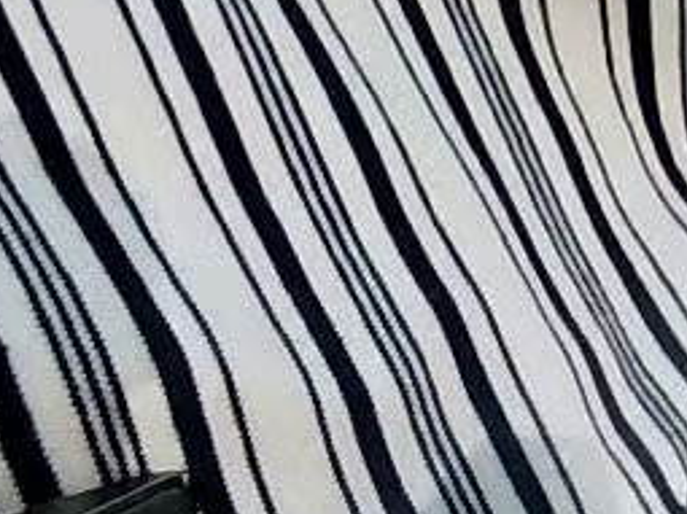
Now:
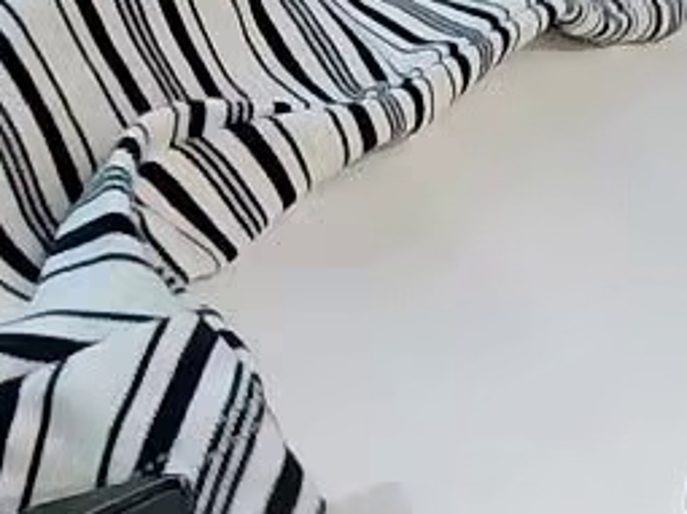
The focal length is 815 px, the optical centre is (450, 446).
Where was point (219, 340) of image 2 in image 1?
moved
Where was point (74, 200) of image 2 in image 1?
moved
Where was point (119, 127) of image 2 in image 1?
moved
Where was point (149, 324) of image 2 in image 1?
moved
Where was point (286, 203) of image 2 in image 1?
moved
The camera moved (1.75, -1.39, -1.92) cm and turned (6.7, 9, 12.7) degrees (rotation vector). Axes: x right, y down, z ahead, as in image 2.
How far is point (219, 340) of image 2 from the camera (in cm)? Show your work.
In image 1: it moved, so can't triangulate
Depth ≈ 12.2 cm
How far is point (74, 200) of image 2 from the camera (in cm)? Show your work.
In image 1: it moved, so can't triangulate
Depth ≈ 14.9 cm
